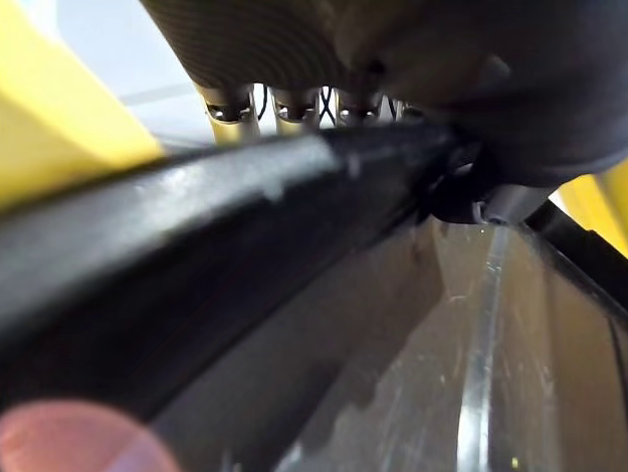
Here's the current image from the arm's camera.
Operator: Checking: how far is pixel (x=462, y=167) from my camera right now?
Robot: Roughly 11.4cm
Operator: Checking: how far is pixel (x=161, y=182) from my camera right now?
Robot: Roughly 6.6cm
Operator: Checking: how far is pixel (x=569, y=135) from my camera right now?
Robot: Roughly 6.0cm
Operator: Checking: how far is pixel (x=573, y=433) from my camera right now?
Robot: Roughly 9.8cm
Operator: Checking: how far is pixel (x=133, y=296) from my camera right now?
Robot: Roughly 6.4cm
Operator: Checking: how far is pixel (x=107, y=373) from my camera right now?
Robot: Roughly 6.8cm
